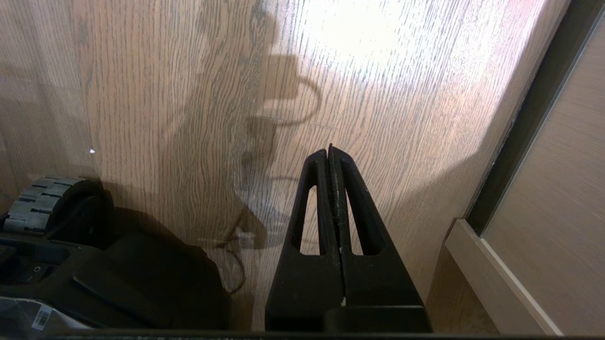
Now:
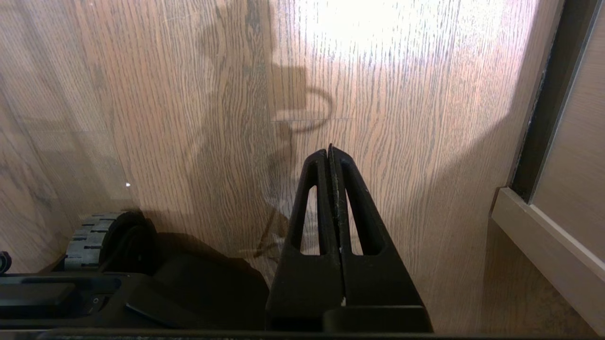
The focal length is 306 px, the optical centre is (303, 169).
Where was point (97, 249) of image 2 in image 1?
[46, 214]
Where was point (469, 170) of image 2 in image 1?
[433, 197]
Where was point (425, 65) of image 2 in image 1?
[413, 92]
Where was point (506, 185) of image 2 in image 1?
[463, 217]
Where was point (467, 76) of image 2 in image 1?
[448, 111]
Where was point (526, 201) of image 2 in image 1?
[478, 234]
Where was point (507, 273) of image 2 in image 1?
[448, 297]
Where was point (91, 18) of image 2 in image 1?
out of view
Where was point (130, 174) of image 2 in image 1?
[96, 141]
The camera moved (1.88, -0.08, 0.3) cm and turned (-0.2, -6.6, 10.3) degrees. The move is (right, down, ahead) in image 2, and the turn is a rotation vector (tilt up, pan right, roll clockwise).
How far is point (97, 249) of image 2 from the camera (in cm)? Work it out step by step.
Match in image 1: (46, 214)
Lens distortion: small
Corrected for the turn = (46, 214) rotated by (0.2, 6.6, -10.3) degrees = (112, 248)
Parallax in x = 112 - 97 = 15 px
Pixels from centre = 112 - 303 = -191 px
Depth = (focal length · move right - pixels from centre · move ahead) / parallax = (306 · 1.88 - (-191) · 0.3) / 15 = (575.28 - (-57.3)) / 15 = 632.58 / 15 = 42.2 cm
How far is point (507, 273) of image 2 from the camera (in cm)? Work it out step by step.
Match in image 1: (448, 297)
Lens distortion: small
Corrected for the turn = (448, 297) rotated by (0.2, 6.6, -10.3) degrees = (516, 271)
Parallax in x = 516 - 507 = 9 px, too small to triangulate
Depth ≈ 58.8 cm
